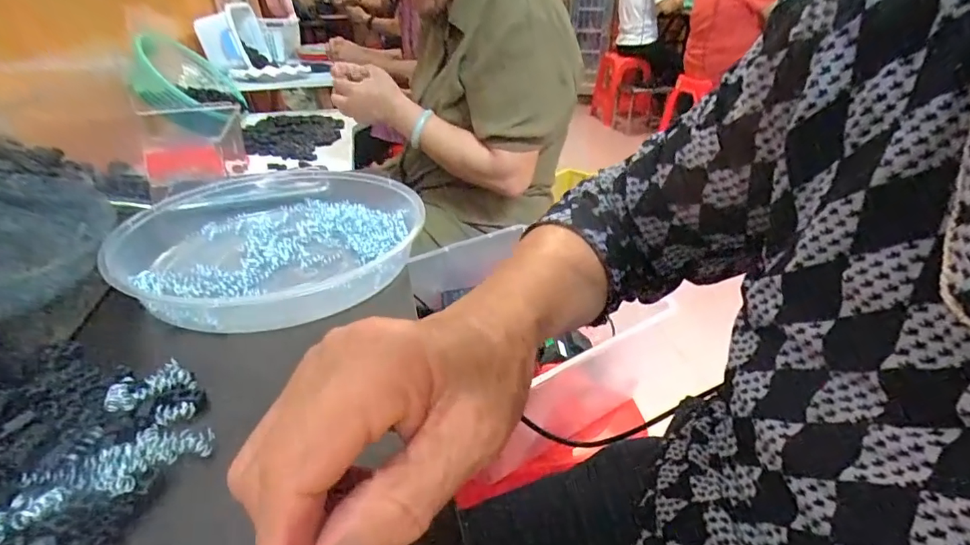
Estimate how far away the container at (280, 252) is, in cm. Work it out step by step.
Edges: (97, 266), (422, 225)
Actual size ≈ 28.8 cm
Size in the image = sqrt((422 - 97)^2 + (266 - 225)^2) = 328 px
Focal length ≈ 490 px
Depth = focal length * actual size / size in the image = 490 * 28.8 / 328 = 43.0 cm
